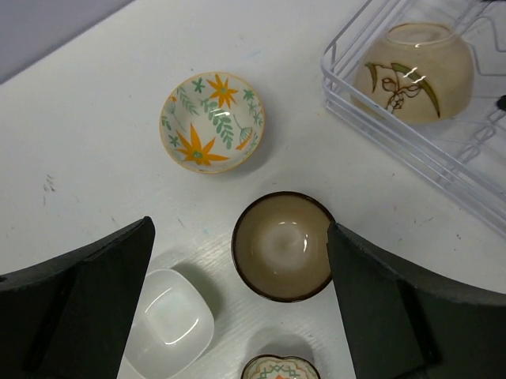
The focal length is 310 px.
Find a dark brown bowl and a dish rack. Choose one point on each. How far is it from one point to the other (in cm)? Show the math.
Dark brown bowl: pixel (280, 257), depth ~ 36.4 cm
Dish rack: pixel (443, 142), depth ~ 38.1 cm
Offset in the image plane ~ 24.7 cm
Depth offset = 38.1 - 36.4 = 1.7 cm
Distance = sqrt(offset in the image plane**2 + depth offset**2) = sqrt(24.7**2 + 1.7**2) = 24.8 cm
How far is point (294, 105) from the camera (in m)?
0.404
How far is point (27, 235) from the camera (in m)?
0.400
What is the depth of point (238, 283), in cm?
37.0
